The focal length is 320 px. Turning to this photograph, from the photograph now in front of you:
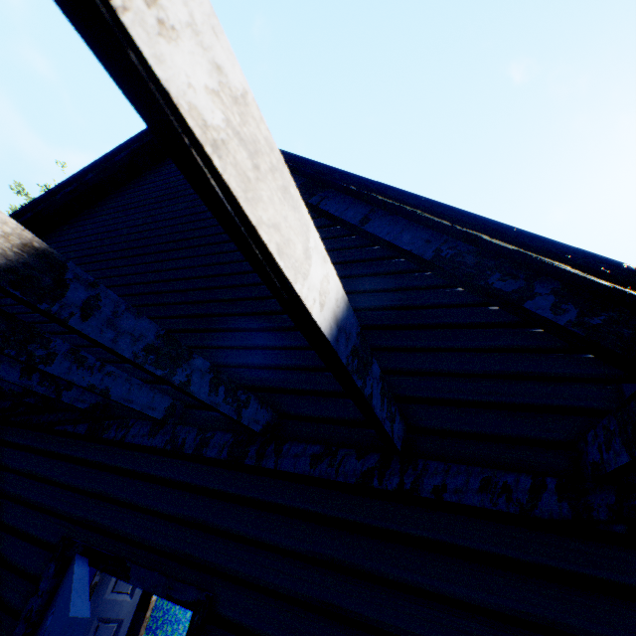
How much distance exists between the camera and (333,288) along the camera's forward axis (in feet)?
2.44

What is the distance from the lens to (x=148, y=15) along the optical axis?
303 mm

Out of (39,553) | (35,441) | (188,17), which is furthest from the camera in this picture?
(35,441)

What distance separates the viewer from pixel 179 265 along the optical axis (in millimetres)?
3471

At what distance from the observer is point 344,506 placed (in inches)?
63.8

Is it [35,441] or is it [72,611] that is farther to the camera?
[35,441]

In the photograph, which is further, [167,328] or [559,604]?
[167,328]

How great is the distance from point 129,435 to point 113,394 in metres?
0.61

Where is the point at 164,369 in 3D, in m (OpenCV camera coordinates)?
(-0.61, 0.20, 1.25)

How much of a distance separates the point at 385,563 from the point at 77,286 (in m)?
1.66

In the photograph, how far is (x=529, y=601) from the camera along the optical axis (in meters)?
1.22

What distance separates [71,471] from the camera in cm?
238

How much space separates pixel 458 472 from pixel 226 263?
104 inches

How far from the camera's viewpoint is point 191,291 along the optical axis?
10.3 ft

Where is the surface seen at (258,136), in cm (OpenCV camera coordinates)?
(-9, -27, 47)

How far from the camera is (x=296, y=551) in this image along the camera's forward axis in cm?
158

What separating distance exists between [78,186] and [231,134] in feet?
20.8

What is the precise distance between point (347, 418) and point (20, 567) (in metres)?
2.37

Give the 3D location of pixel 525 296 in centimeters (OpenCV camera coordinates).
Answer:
(96, -10, 147)

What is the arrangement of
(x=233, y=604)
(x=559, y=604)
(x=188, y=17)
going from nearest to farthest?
(x=188, y=17) < (x=559, y=604) < (x=233, y=604)

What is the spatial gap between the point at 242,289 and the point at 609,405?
2547mm

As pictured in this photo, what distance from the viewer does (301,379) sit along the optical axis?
2129 millimetres
